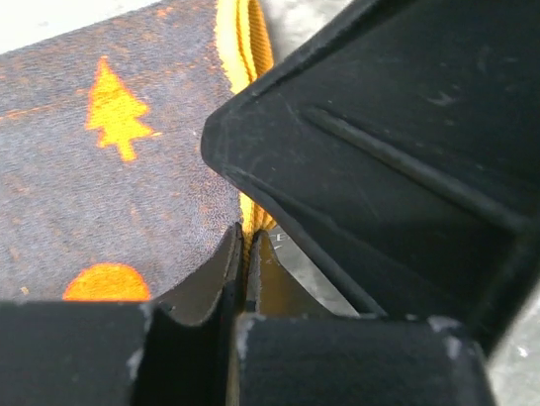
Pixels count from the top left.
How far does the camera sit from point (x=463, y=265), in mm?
65 mm
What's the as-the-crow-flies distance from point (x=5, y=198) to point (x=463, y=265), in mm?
197 mm
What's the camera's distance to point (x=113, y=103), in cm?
17.0 cm
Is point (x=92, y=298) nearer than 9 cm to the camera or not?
no
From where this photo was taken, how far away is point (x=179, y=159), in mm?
172 mm
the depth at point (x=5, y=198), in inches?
7.2 in
